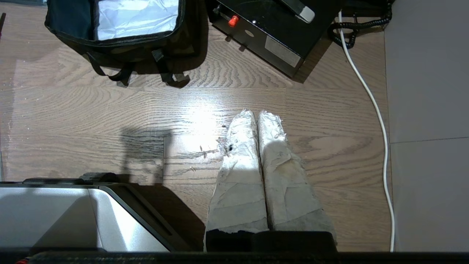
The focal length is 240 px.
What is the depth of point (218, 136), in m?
0.632
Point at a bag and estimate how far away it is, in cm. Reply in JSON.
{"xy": [100, 26], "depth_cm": 65.2}
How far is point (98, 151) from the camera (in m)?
0.632
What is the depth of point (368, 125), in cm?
62.9
